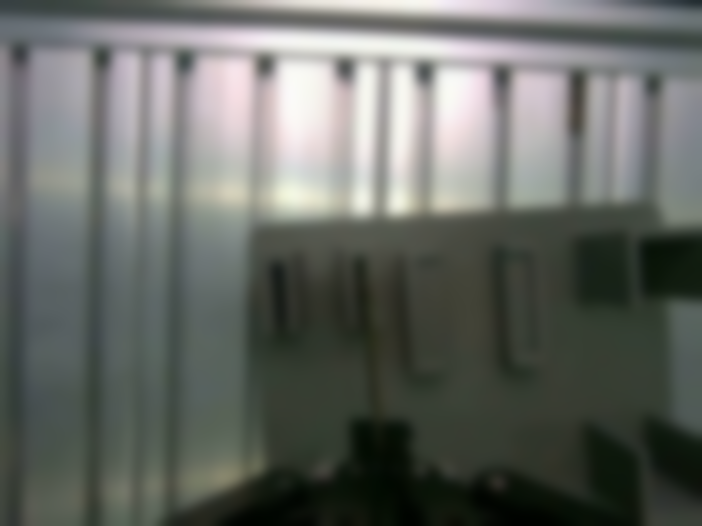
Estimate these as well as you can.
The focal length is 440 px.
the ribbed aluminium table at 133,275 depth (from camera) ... 0.215 metres.
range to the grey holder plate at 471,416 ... 0.213 metres.
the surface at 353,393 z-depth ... 0.211 metres.
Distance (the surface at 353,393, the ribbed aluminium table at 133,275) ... 0.124 metres.
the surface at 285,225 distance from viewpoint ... 0.208 metres.
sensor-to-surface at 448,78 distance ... 0.218 metres.
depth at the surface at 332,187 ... 0.218 metres.
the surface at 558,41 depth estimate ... 0.221 metres.
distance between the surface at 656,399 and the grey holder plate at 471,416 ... 0.095 metres.
